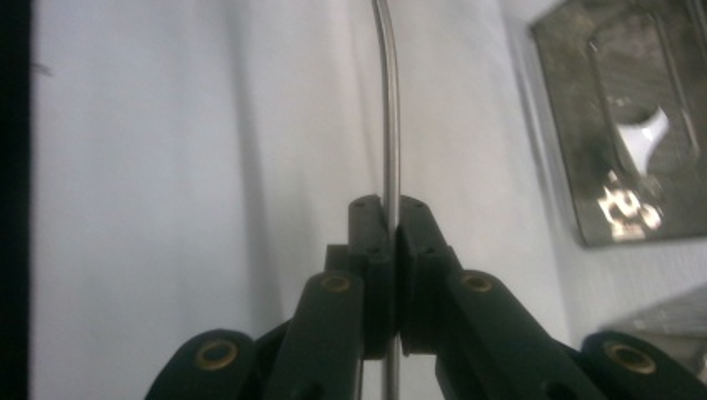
Question: Looking at this photo, what's the depth of the surface at (596, 265)? I need it in cm. Digits only.
Answer: 21.5

Question: Looking at this photo, what's the depth of the surface at (100, 355)? I need it in cm. Digits only.
Answer: 9.4

Question: Looking at this photo, what's the depth of the surface at (654, 272)? I need it in cm. Digits only.
Answer: 24.8

